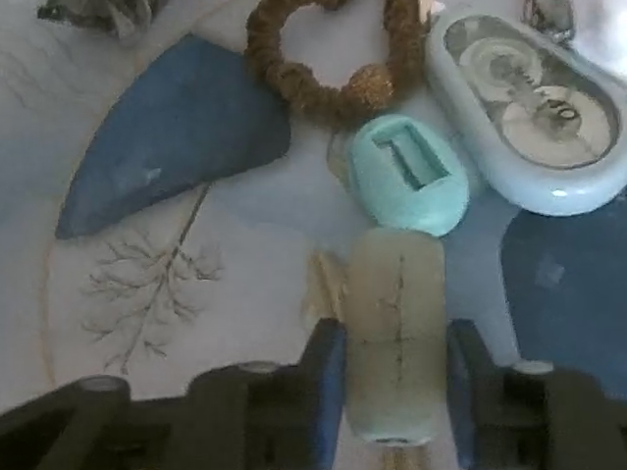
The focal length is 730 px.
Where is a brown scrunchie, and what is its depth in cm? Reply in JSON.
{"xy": [374, 86], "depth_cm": 23.2}
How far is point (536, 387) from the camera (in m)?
0.10
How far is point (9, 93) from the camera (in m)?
0.26
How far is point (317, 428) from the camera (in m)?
0.10
